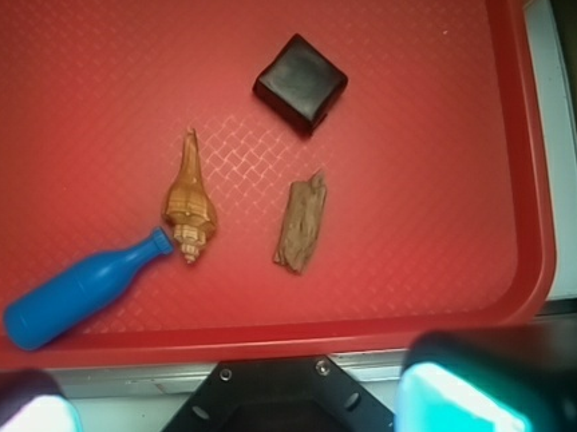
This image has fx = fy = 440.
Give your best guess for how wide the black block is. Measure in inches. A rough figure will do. 2 inches
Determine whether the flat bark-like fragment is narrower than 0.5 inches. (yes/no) No
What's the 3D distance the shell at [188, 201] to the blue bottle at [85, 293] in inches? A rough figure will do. 3 inches
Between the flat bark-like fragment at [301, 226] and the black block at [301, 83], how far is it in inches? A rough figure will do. 3 inches
